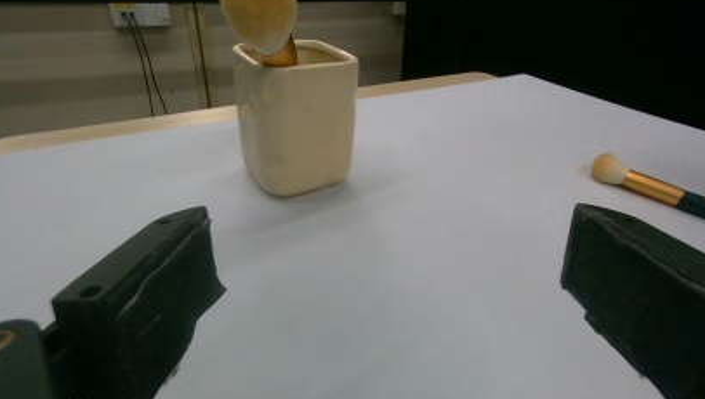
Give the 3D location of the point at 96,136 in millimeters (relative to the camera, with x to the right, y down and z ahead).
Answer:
(-298, -74, 434)

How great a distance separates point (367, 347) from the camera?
8.06 inches

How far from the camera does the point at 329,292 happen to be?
23.6 cm

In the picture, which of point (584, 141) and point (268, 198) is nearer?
point (268, 198)

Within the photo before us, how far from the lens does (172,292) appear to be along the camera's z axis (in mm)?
71

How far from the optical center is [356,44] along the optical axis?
1785 millimetres

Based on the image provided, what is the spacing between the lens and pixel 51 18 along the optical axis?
1093 millimetres

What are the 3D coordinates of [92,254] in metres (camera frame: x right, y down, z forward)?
(-0.173, 0.036, 0.249)

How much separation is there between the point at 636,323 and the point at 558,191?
0.32m

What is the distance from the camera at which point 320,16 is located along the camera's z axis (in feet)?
5.27

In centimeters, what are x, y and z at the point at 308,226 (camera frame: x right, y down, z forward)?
(-3.4, 2.1, 28.9)

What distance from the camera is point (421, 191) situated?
341 mm

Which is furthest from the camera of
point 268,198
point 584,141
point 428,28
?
point 428,28

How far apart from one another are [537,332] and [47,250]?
316 mm

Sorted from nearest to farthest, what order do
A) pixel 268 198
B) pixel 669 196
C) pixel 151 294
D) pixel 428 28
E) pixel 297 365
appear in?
pixel 151 294
pixel 297 365
pixel 268 198
pixel 669 196
pixel 428 28

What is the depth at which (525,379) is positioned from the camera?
195mm

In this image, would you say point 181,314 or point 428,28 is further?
point 428,28

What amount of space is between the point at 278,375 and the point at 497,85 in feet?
1.97

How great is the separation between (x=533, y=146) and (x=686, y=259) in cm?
41.3

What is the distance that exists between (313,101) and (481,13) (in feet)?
4.45

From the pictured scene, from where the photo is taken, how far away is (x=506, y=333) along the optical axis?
0.717 ft

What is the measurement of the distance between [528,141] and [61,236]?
46.5cm

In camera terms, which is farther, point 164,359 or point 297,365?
point 297,365
